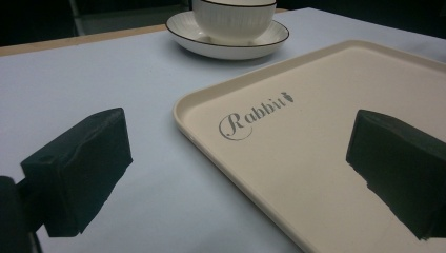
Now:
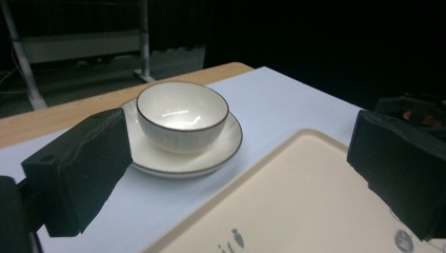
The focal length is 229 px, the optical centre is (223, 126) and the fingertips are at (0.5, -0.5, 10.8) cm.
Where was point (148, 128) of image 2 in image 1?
[202, 10]
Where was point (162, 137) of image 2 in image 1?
[216, 16]
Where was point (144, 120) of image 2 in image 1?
[198, 2]
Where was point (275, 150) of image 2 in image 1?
[321, 49]
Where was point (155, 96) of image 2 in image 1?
out of view
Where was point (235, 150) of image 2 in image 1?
[281, 39]
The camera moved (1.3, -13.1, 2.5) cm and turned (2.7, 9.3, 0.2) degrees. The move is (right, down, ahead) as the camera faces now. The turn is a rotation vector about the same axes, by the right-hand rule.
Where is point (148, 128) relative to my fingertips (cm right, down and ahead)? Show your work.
Match in image 1: (202, 10)
Lens distortion: small
With the camera's turn undone = (202, 10) rotated by (-2.7, -9.3, -0.2) degrees = (164, 20)
Shift in y = 20 - 128 = -108 px
Pixels from centre = 20 - 126 = -106 px
Depth = (focal length × move down - pixels from centre × move ahead) / shift = (229 × (-13.1) - (-106) × 2.5) / (-108) = (-2999.9 - (-265)) / (-108) = -2734.9 / (-108) = 25.3 cm
Right of the camera = (x - centre x) × depth / focal length = (148 - 223) × 25.3 / 229 = -8.3 cm
Down from the camera = (y - centre y) × depth / focal length = (128 - 126) × 25.3 / 229 = 0.2 cm
Offset = (right, down, depth) - fingertips = (-8.3, 0.2, 25.3) - (0.5, -0.5, 10.8) = (-8.8, 0.7, 14.5) cm
Is that point where the fingertips would close? no
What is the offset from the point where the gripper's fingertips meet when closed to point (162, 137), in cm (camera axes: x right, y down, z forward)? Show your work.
Match in image 1: (216, 16)
Lens distortion: small
With the camera's turn undone = (216, 16) rotated by (-2.7, -9.3, -0.2) degrees = (178, 27)
Shift in y = 27 - 137 = -110 px
Pixels from centre = 27 - 126 = -99 px
Depth = (focal length × move down - pixels from centre × move ahead) / shift = (229 × (-13.1) - (-99) × 2.5) / (-110) = (-2999.9 - (-247.5)) / (-110) = -2752.4 / (-110) = 25.0 cm
Right of the camera = (x - centre x) × depth / focal length = (162 - 223) × 25.0 / 229 = -6.7 cm
Down from the camera = (y - centre y) × depth / focal length = (137 - 126) × 25.0 / 229 = 1.2 cm
Offset = (right, down, depth) - fingertips = (-6.7, 1.2, 25.0) - (0.5, -0.5, 10.8) = (-7.2, 1.7, 14.2) cm
Is that point where the fingertips would close? no
